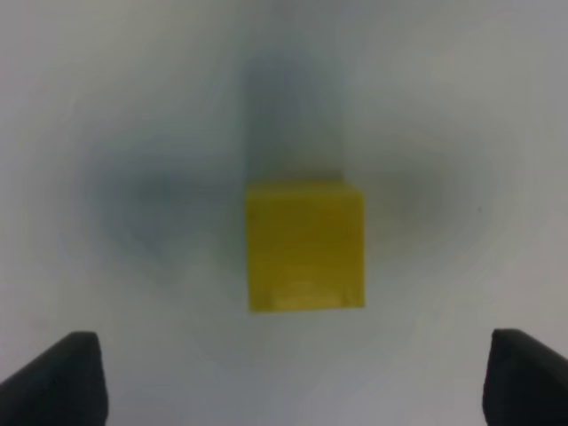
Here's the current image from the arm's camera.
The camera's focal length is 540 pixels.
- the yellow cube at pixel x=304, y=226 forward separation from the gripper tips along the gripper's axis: 5.9 cm
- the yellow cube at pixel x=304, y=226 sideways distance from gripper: right: 0.2 cm
